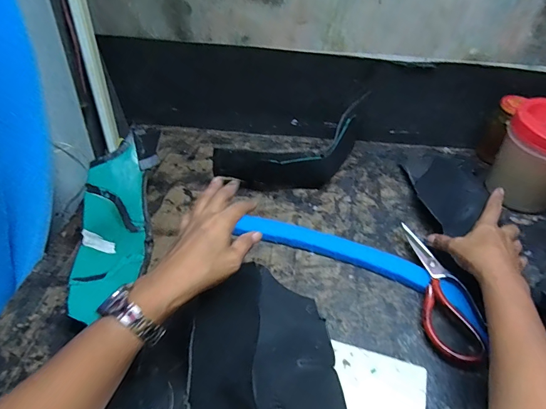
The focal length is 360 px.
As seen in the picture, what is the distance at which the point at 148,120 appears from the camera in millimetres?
785

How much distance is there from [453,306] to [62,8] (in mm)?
692

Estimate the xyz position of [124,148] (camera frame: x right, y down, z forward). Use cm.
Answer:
(-22.0, -8.3, 54.7)

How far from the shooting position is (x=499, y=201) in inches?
18.46

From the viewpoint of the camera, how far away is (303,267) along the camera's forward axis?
501 mm

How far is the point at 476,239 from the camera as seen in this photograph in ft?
1.37

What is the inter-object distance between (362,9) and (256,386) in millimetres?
561

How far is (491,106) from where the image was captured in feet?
2.10

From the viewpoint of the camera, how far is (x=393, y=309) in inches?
17.85

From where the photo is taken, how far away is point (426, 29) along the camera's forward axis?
57.6 cm

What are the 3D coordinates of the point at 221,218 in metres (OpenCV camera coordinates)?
(-0.051, 0.014, 0.368)

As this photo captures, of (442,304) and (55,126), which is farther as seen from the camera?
(55,126)

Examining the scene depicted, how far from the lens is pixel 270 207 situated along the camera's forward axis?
0.58 m

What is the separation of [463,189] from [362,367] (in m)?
0.30

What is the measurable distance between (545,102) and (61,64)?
712 millimetres

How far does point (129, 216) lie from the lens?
0.53 metres

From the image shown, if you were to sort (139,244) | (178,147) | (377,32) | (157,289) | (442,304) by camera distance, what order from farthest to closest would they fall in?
(178,147) > (377,32) > (139,244) > (442,304) > (157,289)

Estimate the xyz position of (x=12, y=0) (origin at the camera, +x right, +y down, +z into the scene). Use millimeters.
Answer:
(-283, -224, 410)

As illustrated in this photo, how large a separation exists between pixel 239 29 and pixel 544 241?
1.961 feet

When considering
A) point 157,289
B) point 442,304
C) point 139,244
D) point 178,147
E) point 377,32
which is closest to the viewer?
point 157,289

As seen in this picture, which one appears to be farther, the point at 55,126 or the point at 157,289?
the point at 55,126

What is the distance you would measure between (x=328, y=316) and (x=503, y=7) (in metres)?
0.53

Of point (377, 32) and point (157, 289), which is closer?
point (157, 289)
